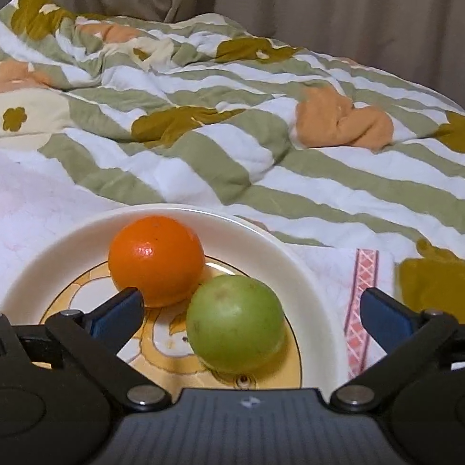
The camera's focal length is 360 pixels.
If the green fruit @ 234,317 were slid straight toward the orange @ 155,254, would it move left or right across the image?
left
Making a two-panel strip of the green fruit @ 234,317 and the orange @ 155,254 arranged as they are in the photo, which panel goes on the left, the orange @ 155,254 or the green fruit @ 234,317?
the orange
